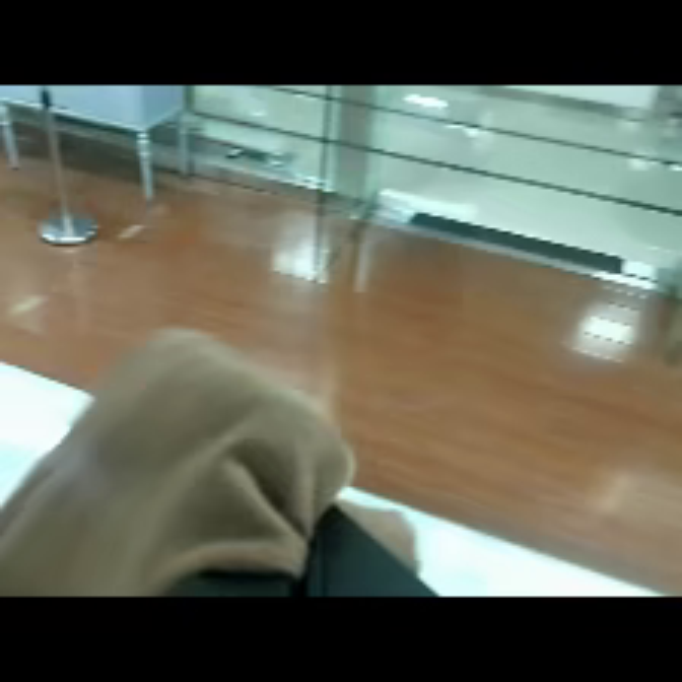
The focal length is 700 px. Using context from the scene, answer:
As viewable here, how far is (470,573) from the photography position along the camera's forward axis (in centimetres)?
85.4

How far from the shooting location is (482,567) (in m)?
0.861

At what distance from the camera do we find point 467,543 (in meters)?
0.888

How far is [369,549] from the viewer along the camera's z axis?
0.510ft

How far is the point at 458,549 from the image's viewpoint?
0.881 meters
